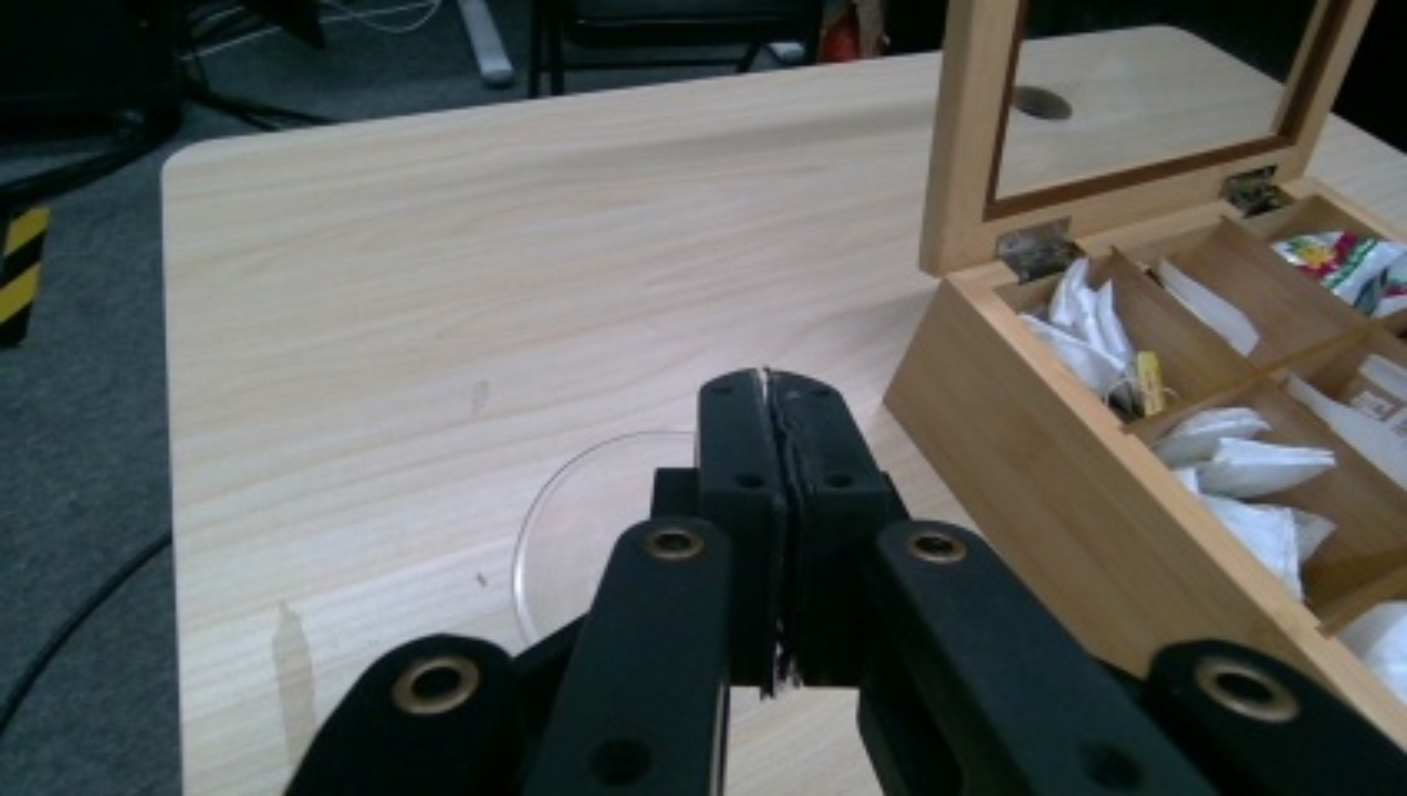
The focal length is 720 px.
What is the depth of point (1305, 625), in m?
0.19
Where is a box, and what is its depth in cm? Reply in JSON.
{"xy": [1146, 575], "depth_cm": 22.0}
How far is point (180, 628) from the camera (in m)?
0.23
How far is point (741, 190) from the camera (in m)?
0.41
